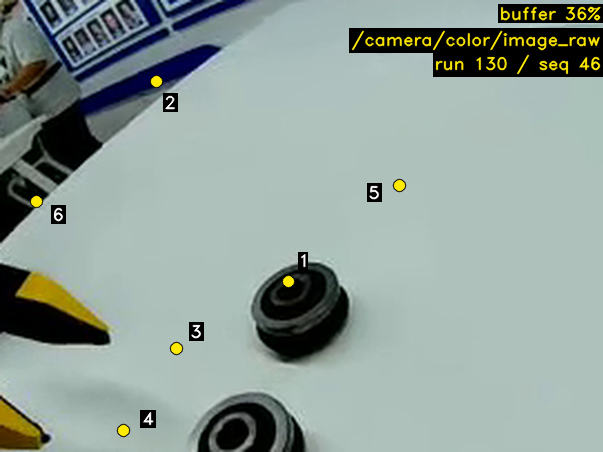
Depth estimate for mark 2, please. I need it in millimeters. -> About 3007 millimetres.
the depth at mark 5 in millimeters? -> About 279 millimetres.
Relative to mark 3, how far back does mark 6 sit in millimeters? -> About 1697 millimetres.
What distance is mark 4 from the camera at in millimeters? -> About 199 millimetres.
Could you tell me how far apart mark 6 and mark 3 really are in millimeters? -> About 2058 millimetres.
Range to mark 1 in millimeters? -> About 214 millimetres.
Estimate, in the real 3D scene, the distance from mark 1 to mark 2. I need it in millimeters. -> About 3124 millimetres.
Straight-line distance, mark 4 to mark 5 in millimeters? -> About 205 millimetres.
